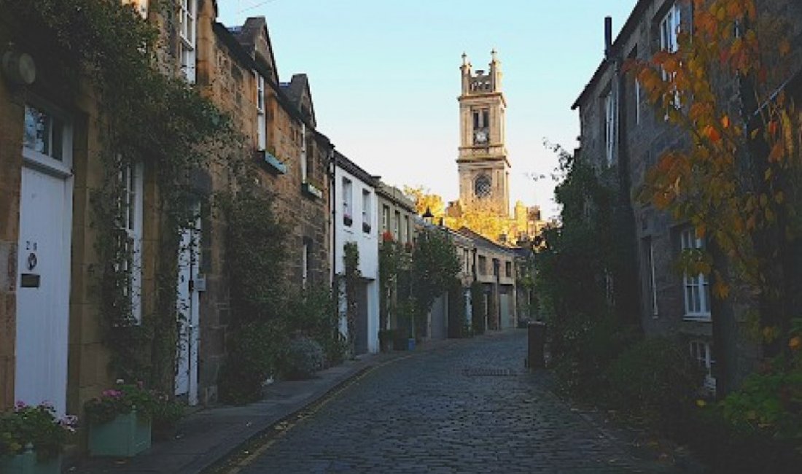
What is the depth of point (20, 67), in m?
6.215
